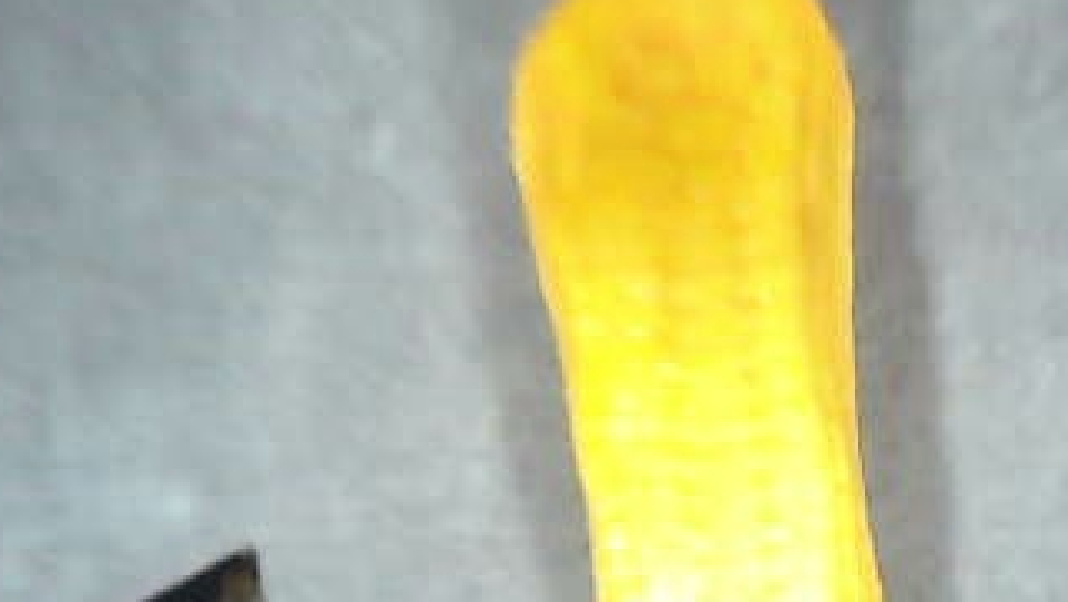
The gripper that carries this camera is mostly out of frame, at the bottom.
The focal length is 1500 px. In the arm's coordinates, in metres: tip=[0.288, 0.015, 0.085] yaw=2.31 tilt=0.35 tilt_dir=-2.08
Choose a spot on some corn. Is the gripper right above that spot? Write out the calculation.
Corn: at (703, 547)
Going straight down, the gripper lands at: (758, 513)
Error right in the picture ≈ -0.006 m
Error up in the picture ≈ -0.005 m
Picture right, in the arm's axes = (cos(yaw), sin(yaw)) = (cos(2.31), sin(2.31)) = (-0.674, 0.739)
Picture up, in the arm's axes = (-sin(yaw), cos(yaw)) = (-0.739, -0.674)
Move = error right × picture right + error up × picture up = -0.006 × (-0.674, 0.739) + (-0.005) × (-0.739, -0.674) = (0.008, -0.001) m
New position = tip + move = (0.288, 0.015) + (0.008, -0.001) = (0.296, 0.014) m
Length of the move = √(0.008² + (-0.001)²) = 0.008 m
Lined up (within 0.02 m)? 0.008 < 0.02, so yes
